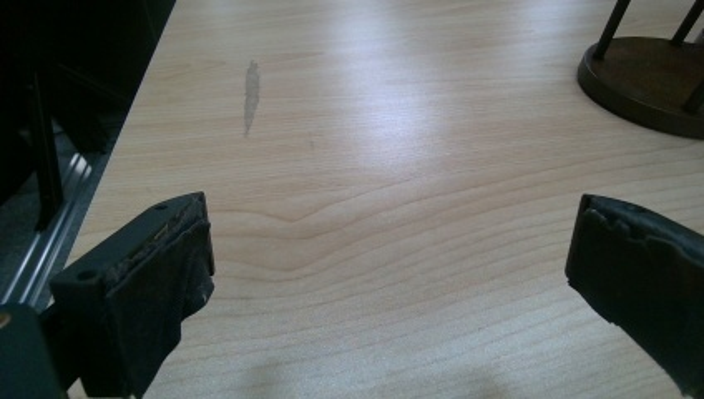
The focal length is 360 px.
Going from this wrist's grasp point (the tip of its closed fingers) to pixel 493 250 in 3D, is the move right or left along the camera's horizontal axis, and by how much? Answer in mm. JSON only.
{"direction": "right", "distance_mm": 48}

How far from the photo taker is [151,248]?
6.7cm

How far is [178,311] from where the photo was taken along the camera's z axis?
75 millimetres

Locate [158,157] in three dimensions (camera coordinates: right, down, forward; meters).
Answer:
(-0.102, -0.022, 0.189)

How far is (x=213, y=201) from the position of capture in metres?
0.166

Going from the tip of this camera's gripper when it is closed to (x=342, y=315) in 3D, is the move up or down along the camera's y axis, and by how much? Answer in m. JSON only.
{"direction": "down", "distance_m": 0.039}

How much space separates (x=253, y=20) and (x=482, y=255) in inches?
11.36

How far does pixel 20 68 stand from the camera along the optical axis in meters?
0.896

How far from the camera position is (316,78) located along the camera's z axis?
244 millimetres

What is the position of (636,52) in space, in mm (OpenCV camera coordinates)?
(191, -99, 240)

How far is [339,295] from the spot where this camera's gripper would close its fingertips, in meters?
0.042

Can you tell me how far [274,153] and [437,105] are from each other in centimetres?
10.3

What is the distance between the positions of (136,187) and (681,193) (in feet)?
0.843

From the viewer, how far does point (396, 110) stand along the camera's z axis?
0.216 m

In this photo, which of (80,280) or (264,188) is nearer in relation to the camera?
(80,280)

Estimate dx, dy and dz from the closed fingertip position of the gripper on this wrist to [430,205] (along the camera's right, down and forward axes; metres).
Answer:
(0.026, 0.001, 0.051)

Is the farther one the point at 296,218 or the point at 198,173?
the point at 198,173

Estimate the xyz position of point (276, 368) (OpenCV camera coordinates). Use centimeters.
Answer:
(-2.4, 5.4, 11.5)

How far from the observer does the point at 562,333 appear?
121 mm

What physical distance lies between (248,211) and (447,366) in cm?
10.2

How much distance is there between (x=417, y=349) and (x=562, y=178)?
0.114 meters

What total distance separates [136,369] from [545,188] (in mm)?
171

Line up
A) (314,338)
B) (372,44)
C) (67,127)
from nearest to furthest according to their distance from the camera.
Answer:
(314,338), (372,44), (67,127)

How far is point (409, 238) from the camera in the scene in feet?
0.492

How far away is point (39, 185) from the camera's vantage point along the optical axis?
37.94 inches

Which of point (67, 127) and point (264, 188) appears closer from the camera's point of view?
point (264, 188)

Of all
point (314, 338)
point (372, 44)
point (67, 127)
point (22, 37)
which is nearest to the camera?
point (314, 338)
